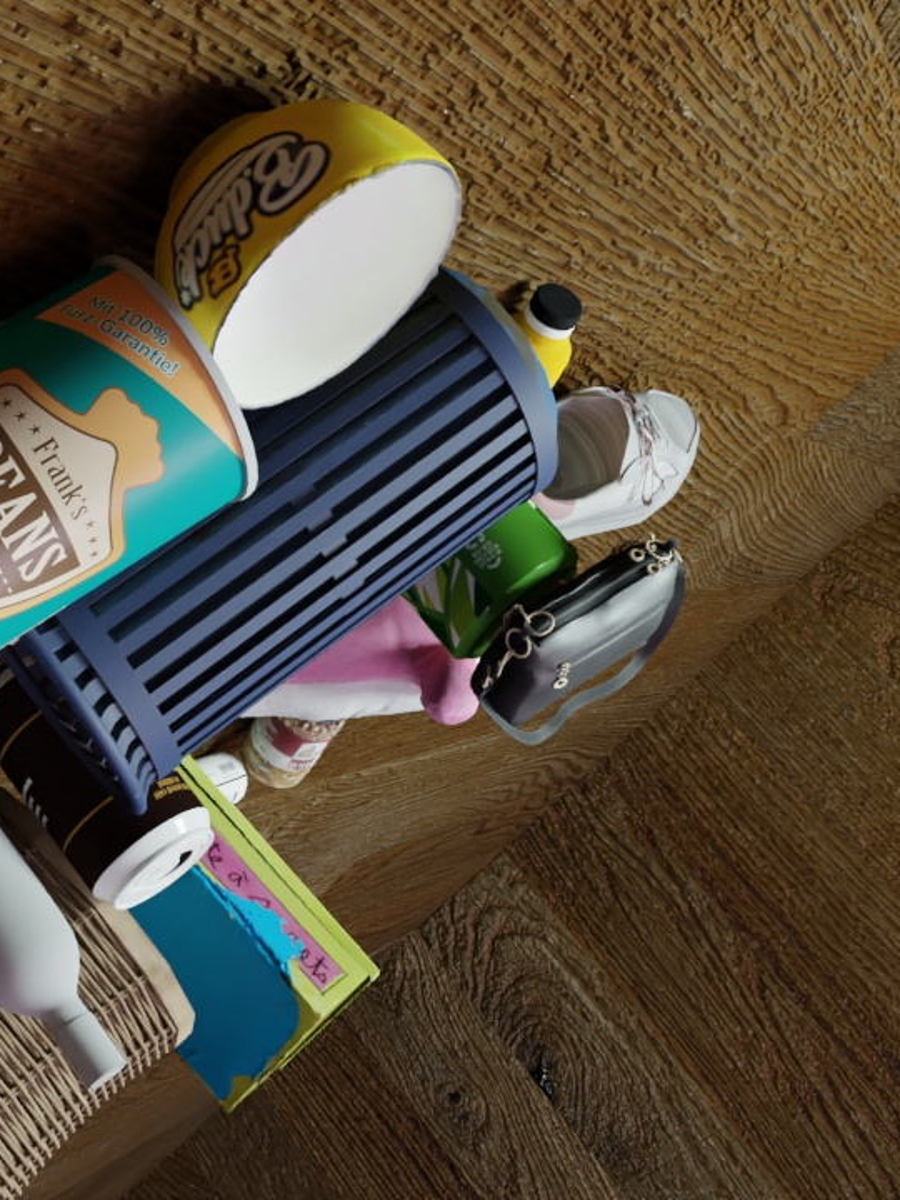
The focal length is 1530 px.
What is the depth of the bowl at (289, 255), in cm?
55.7
